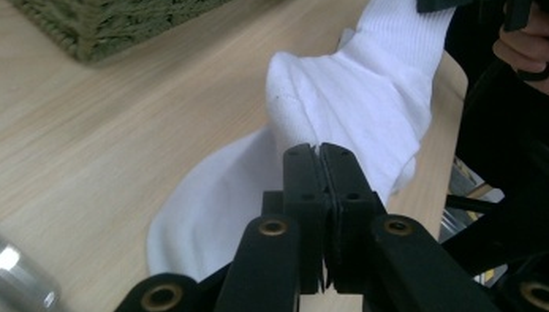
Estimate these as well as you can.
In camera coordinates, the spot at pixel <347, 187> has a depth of eight centimetres.
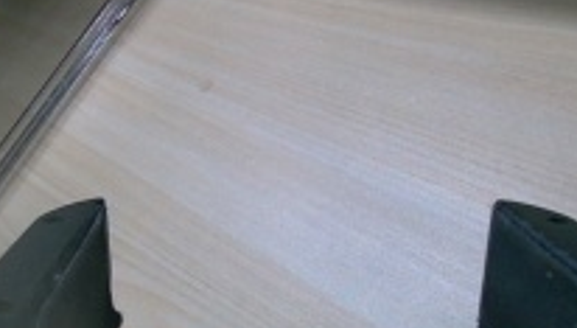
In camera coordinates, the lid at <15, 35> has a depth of thirty-two centimetres.
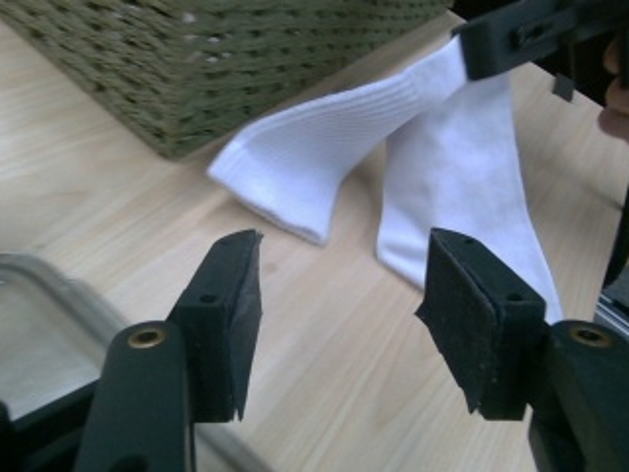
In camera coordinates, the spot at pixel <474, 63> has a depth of seventeen centimetres.
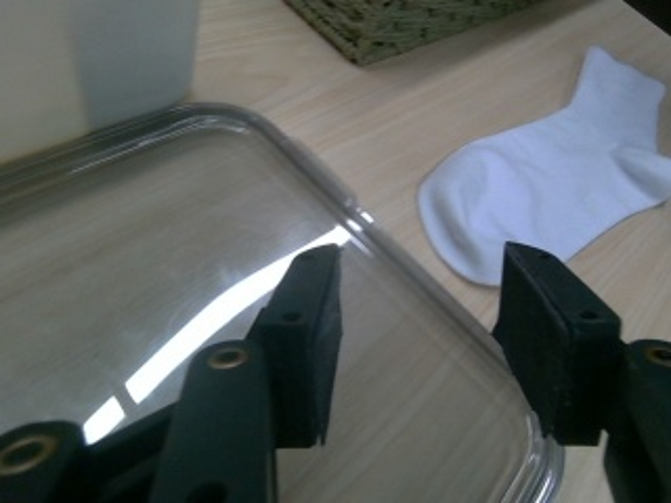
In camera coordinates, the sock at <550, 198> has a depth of twenty-four centimetres.
